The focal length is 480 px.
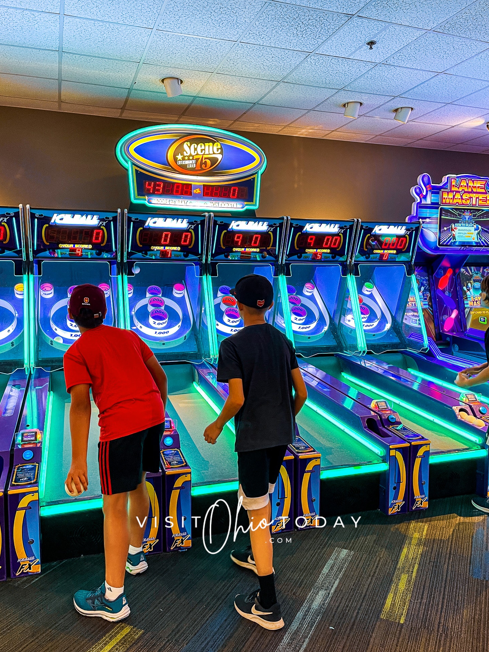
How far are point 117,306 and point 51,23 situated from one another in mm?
2075

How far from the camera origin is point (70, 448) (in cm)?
312

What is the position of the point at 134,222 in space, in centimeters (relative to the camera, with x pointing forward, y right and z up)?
(401, -91, 86)

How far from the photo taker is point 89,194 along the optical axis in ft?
17.8

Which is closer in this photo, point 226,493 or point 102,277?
point 226,493

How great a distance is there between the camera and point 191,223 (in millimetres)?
4189

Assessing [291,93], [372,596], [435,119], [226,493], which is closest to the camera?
[372,596]

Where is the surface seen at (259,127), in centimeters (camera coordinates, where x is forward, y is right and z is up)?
(591, 19, 243)

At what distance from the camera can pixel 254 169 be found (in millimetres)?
4407

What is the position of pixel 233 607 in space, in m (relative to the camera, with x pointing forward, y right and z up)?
(2.15, -0.05, -1.25)

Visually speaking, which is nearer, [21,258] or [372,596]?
[372,596]

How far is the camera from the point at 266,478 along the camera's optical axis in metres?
2.06

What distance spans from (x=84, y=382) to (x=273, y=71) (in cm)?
346

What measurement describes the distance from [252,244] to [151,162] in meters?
1.13

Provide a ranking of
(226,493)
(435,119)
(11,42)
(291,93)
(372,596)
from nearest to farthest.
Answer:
(372,596), (226,493), (11,42), (291,93), (435,119)

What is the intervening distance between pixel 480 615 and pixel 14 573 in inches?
83.7

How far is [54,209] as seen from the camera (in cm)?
392

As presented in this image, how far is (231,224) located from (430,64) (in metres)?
2.16

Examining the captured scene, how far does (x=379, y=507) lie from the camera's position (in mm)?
2981

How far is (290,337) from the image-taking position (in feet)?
14.9

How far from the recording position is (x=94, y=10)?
3.13 metres

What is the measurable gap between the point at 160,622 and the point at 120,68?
4.06m
